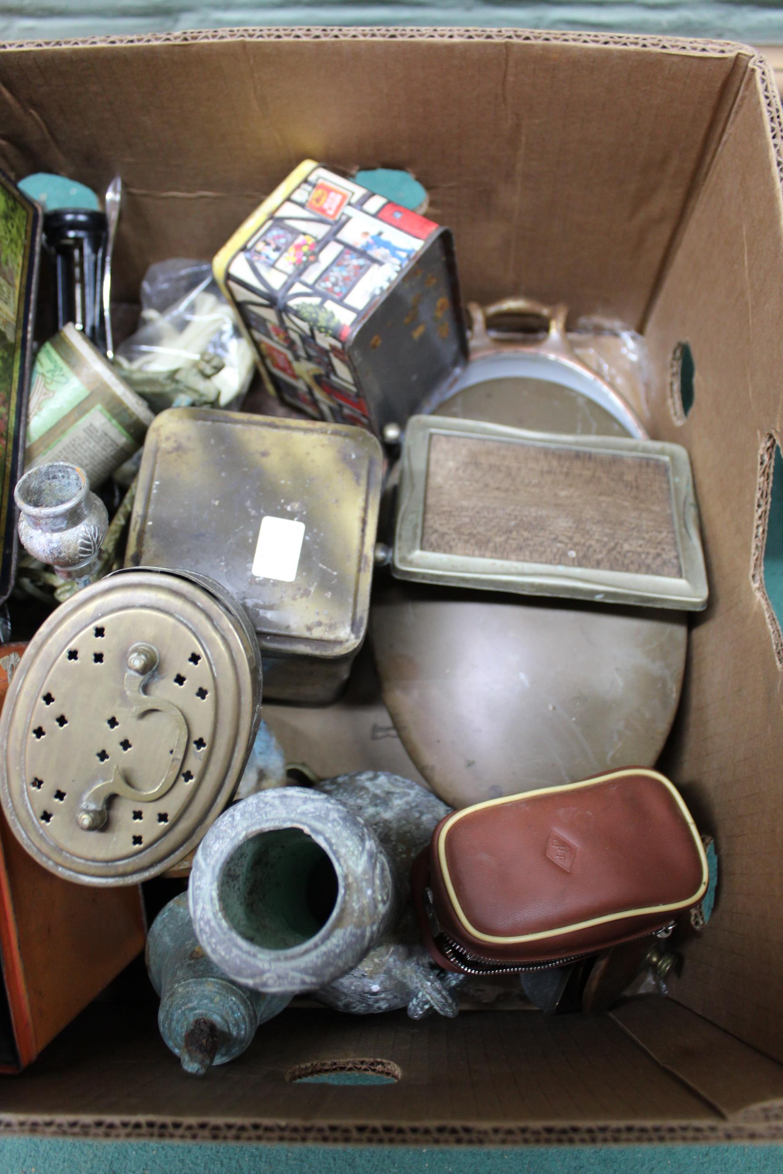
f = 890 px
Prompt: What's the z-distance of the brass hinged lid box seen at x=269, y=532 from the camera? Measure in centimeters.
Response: 50.4 centimeters, roughly.

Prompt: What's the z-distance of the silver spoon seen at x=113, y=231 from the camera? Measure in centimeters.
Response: 62.1 centimeters, roughly.

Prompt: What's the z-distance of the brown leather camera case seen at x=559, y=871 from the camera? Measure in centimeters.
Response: 45.8 centimeters, roughly.

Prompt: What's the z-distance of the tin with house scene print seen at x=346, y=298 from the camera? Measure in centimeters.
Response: 52.7 centimeters, roughly.

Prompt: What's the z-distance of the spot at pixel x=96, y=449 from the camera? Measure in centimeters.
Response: 54.3 centimeters, roughly.

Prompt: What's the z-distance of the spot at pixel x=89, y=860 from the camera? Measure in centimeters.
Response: 41.3 centimeters, roughly.

